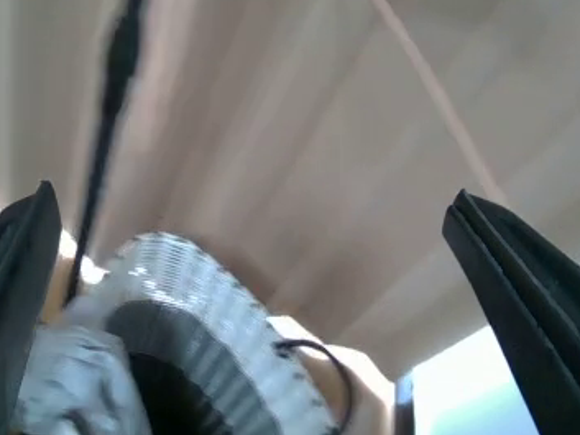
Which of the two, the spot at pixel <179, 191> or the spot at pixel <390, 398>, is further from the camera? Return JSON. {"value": "spot at pixel <390, 398>"}
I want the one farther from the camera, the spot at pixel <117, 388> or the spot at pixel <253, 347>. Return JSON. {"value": "spot at pixel <253, 347>"}
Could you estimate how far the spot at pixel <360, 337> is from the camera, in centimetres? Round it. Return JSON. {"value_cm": 116}
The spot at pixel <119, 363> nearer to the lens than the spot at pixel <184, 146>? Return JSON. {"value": true}
